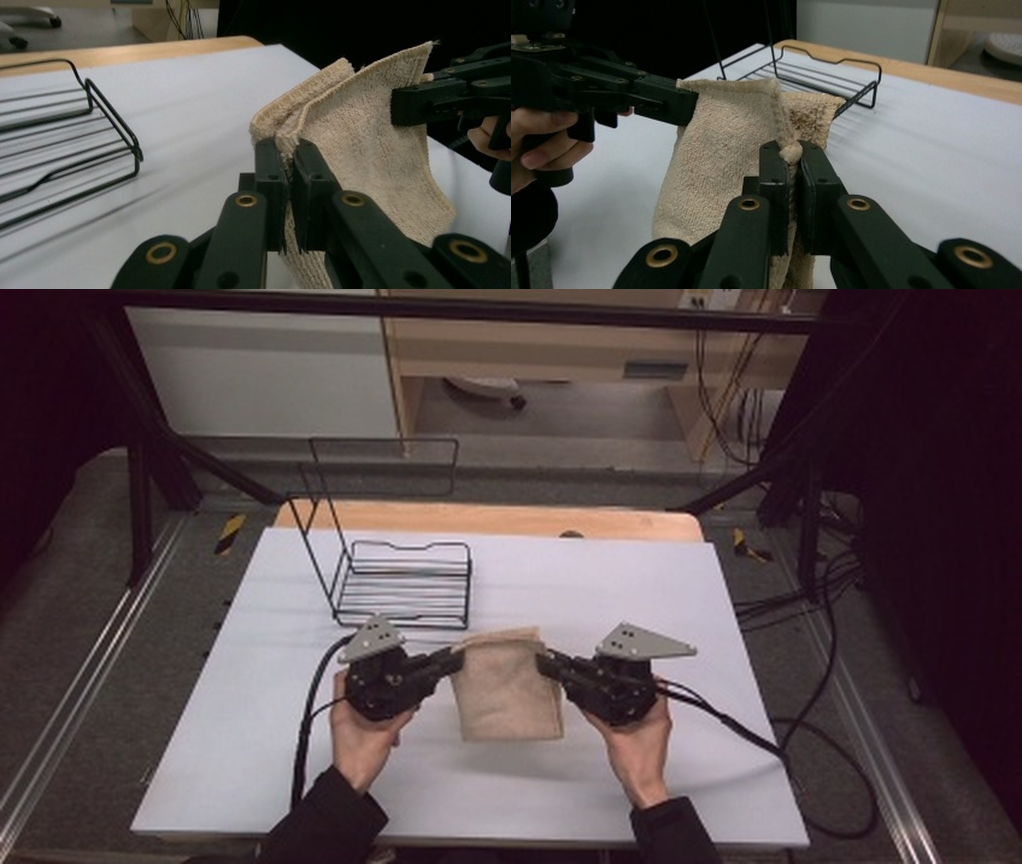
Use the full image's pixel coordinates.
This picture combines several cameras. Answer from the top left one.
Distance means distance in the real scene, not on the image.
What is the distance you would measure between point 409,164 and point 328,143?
0.223 ft

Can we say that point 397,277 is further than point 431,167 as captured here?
No

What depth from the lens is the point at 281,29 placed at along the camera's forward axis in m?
1.422

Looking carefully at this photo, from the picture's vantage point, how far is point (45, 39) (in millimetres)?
1489

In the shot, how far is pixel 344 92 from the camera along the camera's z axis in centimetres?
14.0

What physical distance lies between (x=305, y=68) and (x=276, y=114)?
46.0 centimetres

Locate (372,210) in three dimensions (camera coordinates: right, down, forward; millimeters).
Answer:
(28, 16, 63)

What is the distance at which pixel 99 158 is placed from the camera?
0.824ft

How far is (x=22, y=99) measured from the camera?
283mm

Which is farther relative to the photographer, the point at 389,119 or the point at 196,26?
the point at 196,26

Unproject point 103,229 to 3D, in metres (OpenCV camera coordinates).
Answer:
(-0.119, 0.066, 0.203)

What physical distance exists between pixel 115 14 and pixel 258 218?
2.436 meters

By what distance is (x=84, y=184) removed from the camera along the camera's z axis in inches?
8.90

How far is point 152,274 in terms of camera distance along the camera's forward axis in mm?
50

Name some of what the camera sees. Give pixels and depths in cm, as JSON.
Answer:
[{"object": "rack", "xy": [91, 138], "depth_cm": 26.6}]

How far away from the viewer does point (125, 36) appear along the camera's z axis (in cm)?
174.9

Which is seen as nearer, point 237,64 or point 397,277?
point 397,277

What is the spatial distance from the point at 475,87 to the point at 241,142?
0.744ft
